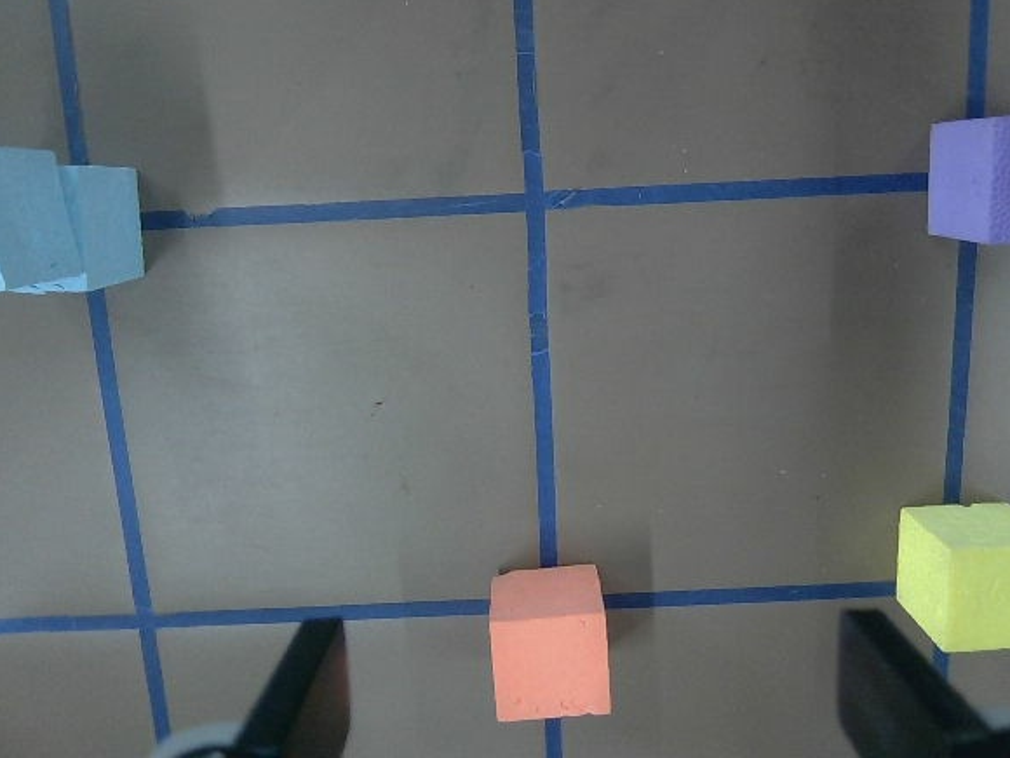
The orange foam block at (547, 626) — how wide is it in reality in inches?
Close to 2.4 inches.
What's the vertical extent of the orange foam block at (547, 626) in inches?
I'd say 2.4 inches.
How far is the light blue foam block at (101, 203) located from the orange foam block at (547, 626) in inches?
Approximately 12.3 inches.
